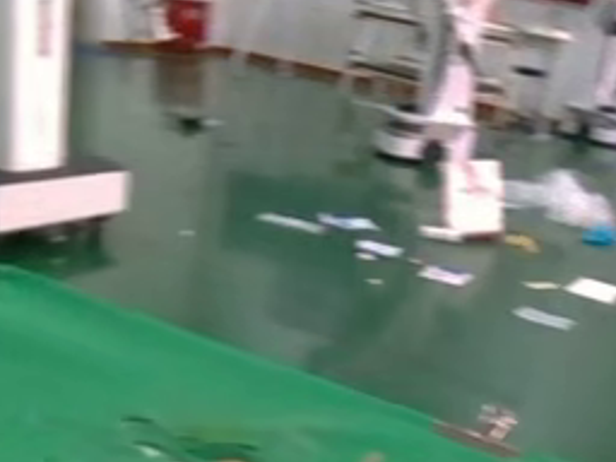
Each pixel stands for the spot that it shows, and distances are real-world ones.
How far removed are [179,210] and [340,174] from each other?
1.189 meters

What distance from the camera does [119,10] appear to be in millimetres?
6255

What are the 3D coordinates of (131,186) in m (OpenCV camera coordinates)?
(-0.718, -0.170, 4.127)

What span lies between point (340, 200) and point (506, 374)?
174.4 cm

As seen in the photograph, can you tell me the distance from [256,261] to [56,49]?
37.37 inches

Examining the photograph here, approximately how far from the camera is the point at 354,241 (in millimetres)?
3890

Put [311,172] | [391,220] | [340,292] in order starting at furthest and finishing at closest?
[311,172], [391,220], [340,292]

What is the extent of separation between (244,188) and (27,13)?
1.567 meters

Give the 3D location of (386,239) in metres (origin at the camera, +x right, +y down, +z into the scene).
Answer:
(0.330, 0.039, 3.966)

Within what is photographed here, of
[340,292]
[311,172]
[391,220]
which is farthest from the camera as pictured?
[311,172]

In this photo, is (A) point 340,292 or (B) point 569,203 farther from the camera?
(B) point 569,203

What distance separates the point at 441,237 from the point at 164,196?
1.166 meters

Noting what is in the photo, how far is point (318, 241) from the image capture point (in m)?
3.820

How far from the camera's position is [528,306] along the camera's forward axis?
346.2cm

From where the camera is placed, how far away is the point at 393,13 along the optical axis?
6.329 m

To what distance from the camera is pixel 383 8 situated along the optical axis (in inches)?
250.15

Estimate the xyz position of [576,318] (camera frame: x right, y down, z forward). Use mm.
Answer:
(993, 319, 3405)

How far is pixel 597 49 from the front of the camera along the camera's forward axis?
6038mm

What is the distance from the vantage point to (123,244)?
3.432m

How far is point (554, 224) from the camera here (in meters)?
4.518

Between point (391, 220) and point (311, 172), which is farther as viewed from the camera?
point (311, 172)

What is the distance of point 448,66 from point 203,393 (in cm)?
472.3
